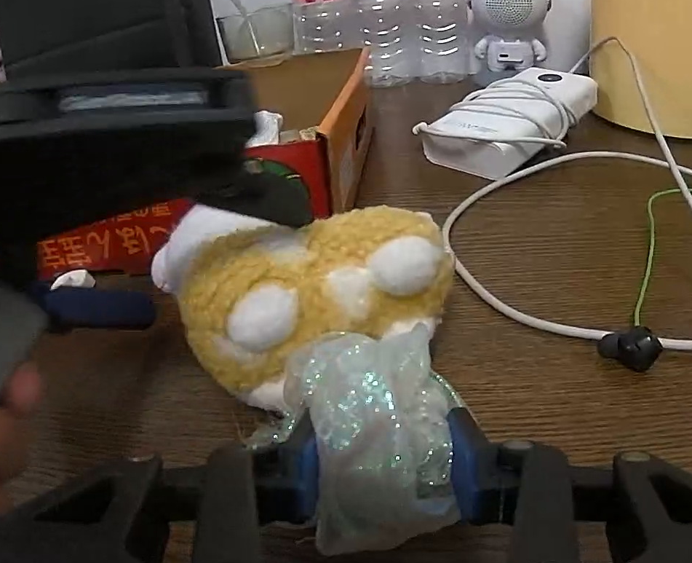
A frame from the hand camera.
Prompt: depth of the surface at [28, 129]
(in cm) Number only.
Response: 11.6

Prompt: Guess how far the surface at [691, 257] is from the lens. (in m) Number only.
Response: 0.244

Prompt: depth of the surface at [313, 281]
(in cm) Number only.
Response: 17.1

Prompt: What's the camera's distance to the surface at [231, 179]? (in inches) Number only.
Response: 6.2

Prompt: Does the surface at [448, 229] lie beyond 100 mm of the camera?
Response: yes

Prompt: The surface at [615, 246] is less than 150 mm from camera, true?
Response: no

